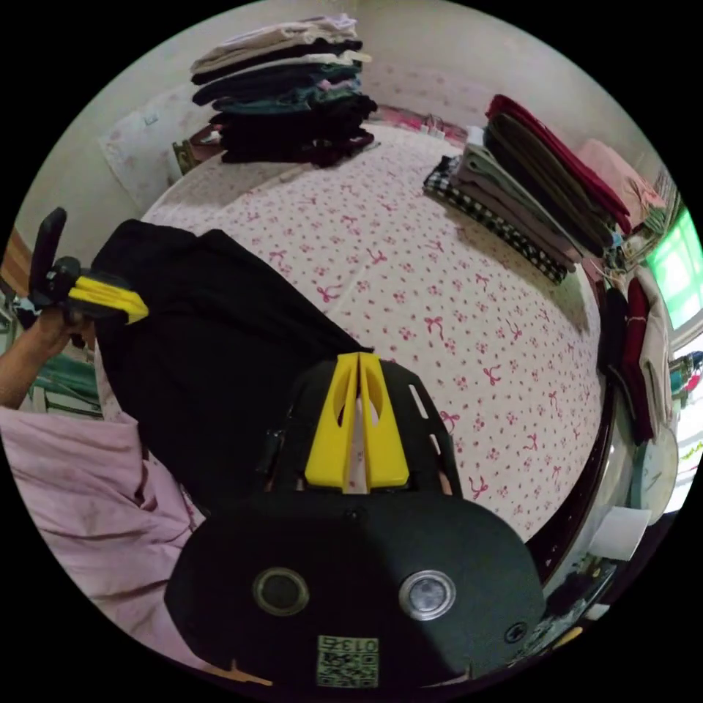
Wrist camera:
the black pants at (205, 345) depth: 26 centimeters
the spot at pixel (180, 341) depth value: 26 centimeters
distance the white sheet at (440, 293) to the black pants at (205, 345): 38 centimeters
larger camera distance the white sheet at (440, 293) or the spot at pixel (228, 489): the white sheet at (440, 293)
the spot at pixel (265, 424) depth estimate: 24 centimeters
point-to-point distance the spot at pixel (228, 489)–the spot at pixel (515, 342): 52 centimeters
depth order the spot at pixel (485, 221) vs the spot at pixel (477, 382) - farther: the spot at pixel (485, 221)
